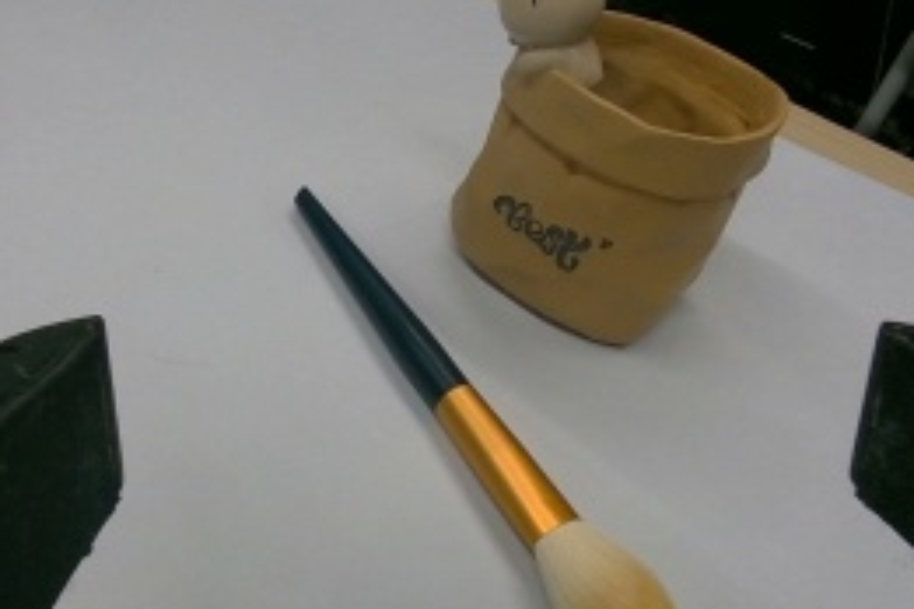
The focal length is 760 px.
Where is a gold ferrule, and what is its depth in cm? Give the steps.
Position in the image: (537, 509)
Endpoints: (448, 393), (551, 530)
Apparent size = √((551 - 448)² + (530 - 393)²) = 171 px
Real size ≈ 4.4 cm
Depth = focal length × real size / apparent size = 760 × 4.4 / 171 = 19.6 cm
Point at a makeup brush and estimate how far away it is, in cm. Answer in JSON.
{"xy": [604, 589], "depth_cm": 16.1}
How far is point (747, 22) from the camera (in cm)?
187.1
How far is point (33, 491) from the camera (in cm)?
6.6
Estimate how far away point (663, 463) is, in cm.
20.9
